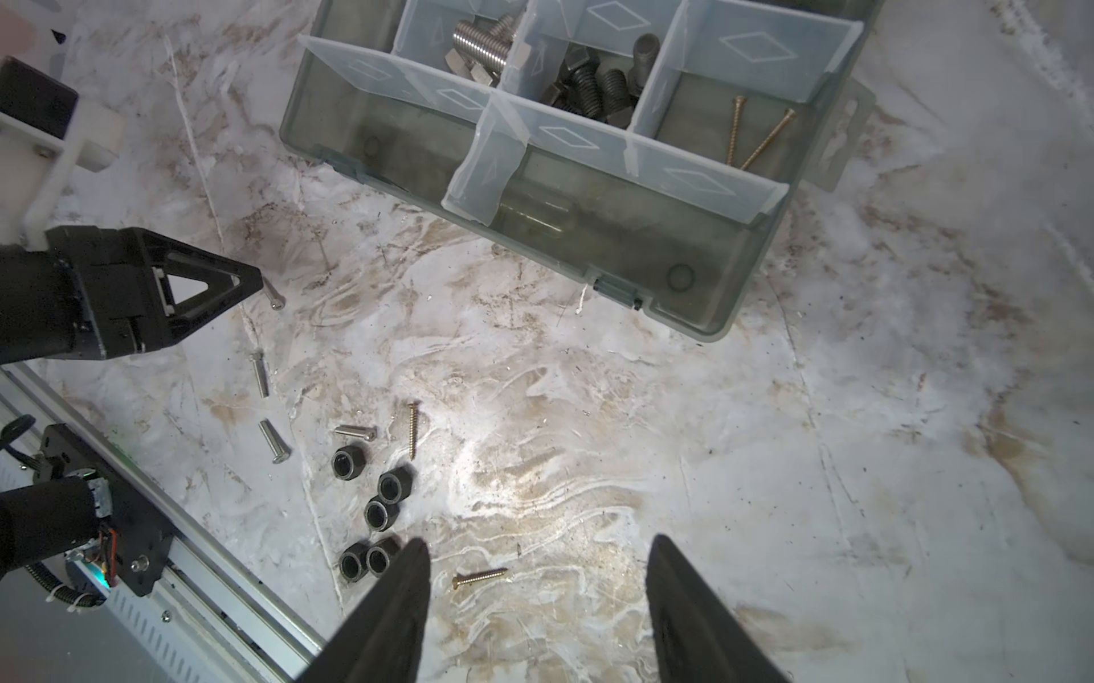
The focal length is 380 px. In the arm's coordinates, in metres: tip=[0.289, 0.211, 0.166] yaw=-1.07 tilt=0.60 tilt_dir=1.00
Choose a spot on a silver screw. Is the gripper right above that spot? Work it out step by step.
Silver screw: at (256, 357)
Spot straight below the gripper: (612, 440)
Offset right in the image ≈ -0.289 m
Offset up in the image ≈ 0.051 m
Image right, in the arm's axes = (cos(yaw), sin(yaw)) = (cos(-1.07), sin(-1.07)) = (0.480, -0.877)
Image up, in the arm's axes = (-sin(yaw), cos(yaw)) = (0.877, 0.480)
Move = offset right * image right + offset up * image up = -0.289 * (0.480, -0.877) + 0.051 * (0.877, 0.480) = (-0.094, 0.278) m
Target = tip + move = (0.289, 0.211) + (-0.094, 0.278) = (0.195, 0.489) m
Distance to move = sqrt((-0.094)^2 + 0.278^2) = 0.293 m
Lined up (within 0.02 m)? 0.293 >= 0.02, so no
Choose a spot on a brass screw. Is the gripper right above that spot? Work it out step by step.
Brass screw: at (496, 572)
Spot straight below the gripper: (612, 440)
Offset right in the image ≈ -0.079 m
Offset up in the image ≈ -0.087 m
Image right, in the arm's axes = (cos(yaw), sin(yaw)) = (cos(-1.07), sin(-1.07)) = (0.480, -0.877)
Image up, in the arm's axes = (-sin(yaw), cos(yaw)) = (0.877, 0.480)
Move = offset right * image right + offset up * image up = -0.079 * (0.480, -0.877) + (-0.087) * (0.877, 0.480) = (-0.114, 0.028) m
Target = tip + move = (0.289, 0.211) + (-0.114, 0.028) = (0.175, 0.239) m
Distance to move = sqrt((-0.114)^2 + 0.028^2) = 0.117 m
Lined up (within 0.02 m)? 0.117 >= 0.02, so no
